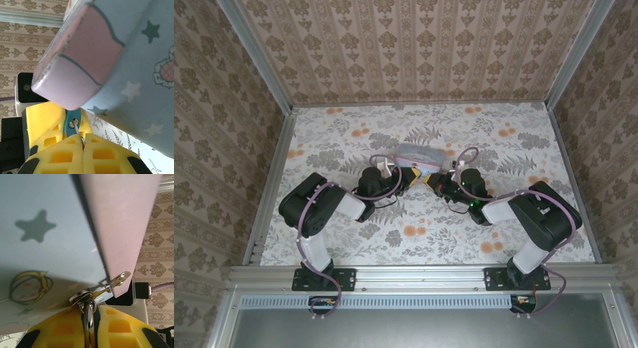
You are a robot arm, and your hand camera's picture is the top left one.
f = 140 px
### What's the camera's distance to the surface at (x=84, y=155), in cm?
6 cm or so.

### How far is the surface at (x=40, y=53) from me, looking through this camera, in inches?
Roughly 28 in.

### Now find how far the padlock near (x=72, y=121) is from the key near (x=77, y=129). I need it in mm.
roughly 7 mm

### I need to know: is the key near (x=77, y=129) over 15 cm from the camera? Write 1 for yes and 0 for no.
0

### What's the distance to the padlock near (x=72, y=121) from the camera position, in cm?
It's 11 cm away.

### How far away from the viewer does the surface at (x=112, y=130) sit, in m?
Estimated at 0.25 m.

